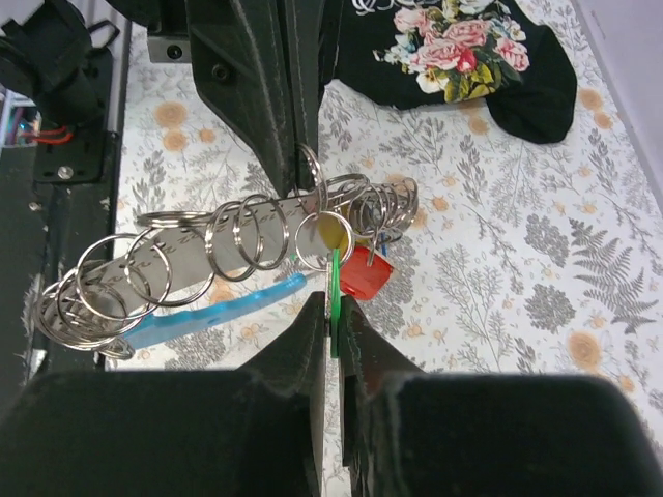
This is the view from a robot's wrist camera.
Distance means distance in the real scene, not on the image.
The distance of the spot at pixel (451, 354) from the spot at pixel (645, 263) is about 30.2 centimetres.
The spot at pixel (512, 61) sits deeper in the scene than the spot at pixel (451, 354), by 9.7 centimetres.
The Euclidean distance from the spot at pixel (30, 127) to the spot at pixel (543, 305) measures 64.9 centimetres.
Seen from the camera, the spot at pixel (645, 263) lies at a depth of 52.0 centimetres.
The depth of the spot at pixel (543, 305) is 48.0 centimetres.
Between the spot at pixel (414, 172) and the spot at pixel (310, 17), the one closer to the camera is the spot at pixel (310, 17).
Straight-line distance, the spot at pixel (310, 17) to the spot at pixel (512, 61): 52.4 centimetres.
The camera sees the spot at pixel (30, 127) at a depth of 48.0 centimetres.
